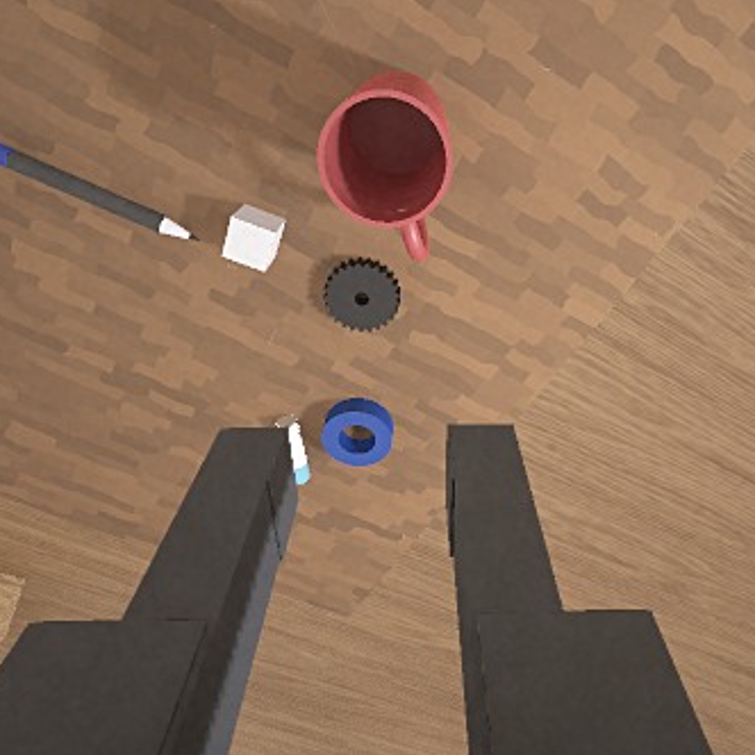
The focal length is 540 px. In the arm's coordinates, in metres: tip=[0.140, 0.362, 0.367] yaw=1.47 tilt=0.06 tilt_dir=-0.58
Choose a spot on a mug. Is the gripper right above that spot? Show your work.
Mug: pixel (390, 155)
Where the gripper would land: (411, 158)
Offset right in the picture: about -0.014 m
Offset up in the picture: about 0.002 m
Picture right, in the arm's axes = (cos(yaw), sin(yaw)) = (cos(1.47), sin(1.47)) = (0.101, 0.995)
Picture up, in the arm's axes = (-sin(yaw), cos(yaw)) = (-0.995, 0.101)
Move = offset right * picture right + offset up * picture up = -0.014 * (0.101, 0.995) + 0.002 * (-0.995, 0.101) = (-0.003, -0.014) m
Goal = tip + move = (0.140, 0.362) + (-0.003, -0.014) = (0.137, 0.348) m
Distance to move = sqrt((-0.003)^2 + (-0.014)^2) = 0.014 m
Lined up (within 0.02 m)? 0.014 < 0.02, so yes
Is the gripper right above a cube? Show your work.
Cube: pixel (253, 237)
Where the gripper would land: (411, 158)
Offset right in the picture: about -0.105 m
Offset up in the picture: about -0.047 m
Picture right, in the arm's axes = (cos(yaw), sin(yaw)) = (cos(1.47), sin(1.47)) = (0.101, 0.995)
Picture up, in the arm's axes = (-sin(yaw), cos(yaw)) = (-0.995, 0.101)
Move = offset right * picture right + offset up * picture up = -0.105 * (0.101, 0.995) + (-0.047) * (-0.995, 0.101) = (0.036, -0.109) m
Goal = tip + move = (0.140, 0.362) + (0.036, -0.109) = (0.176, 0.253) m
Distance to move = sqrt(0.036^2 + (-0.109)^2) = 0.115 m
Lined up (within 0.02 m)? 0.115 >= 0.02, so no
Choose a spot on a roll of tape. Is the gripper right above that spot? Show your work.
Roll of tape: pixel (358, 446)
Where the gripper would land: (411, 158)
Offset right in the picture: about -0.049 m
Offset up in the picture: about -0.246 m
Picture right, in the arm's axes = (cos(yaw), sin(yaw)) = (cos(1.47), sin(1.47)) = (0.101, 0.995)
Picture up, in the arm's axes = (-sin(yaw), cos(yaw)) = (-0.995, 0.101)
Move = offset right * picture right + offset up * picture up = -0.049 * (0.101, 0.995) + (-0.246) * (-0.995, 0.101) = (0.240, -0.074) m
Goal = tip + move = (0.140, 0.362) + (0.240, -0.074) = (0.380, 0.288) m
Distance to move = sqrt(0.240^2 + (-0.074)^2) = 0.251 m
Lined up (within 0.02 m)? 0.251 >= 0.02, so no
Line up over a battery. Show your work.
Battery: pixel (296, 446)
Where the gripper would land: (411, 158)
Offset right in the picture: about -0.101 m
Offset up in the picture: about -0.241 m
Picture right, in the arm's axes = (cos(yaw), sin(yaw)) = (cos(1.47), sin(1.47)) = (0.101, 0.995)
Picture up, in the arm's axes = (-sin(yaw), cos(yaw)) = (-0.995, 0.101)
Move = offset right * picture right + offset up * picture up = -0.101 * (0.101, 0.995) + (-0.241) * (-0.995, 0.101) = (0.230, -0.125) m
Goal = tip + move = (0.140, 0.362) + (0.230, -0.125) = (0.370, 0.237) m
Distance to move = sqrt(0.230^2 + (-0.125)^2) = 0.262 m
Lined up to begin with (within 0.02 m)? 0.262 >= 0.02, so no
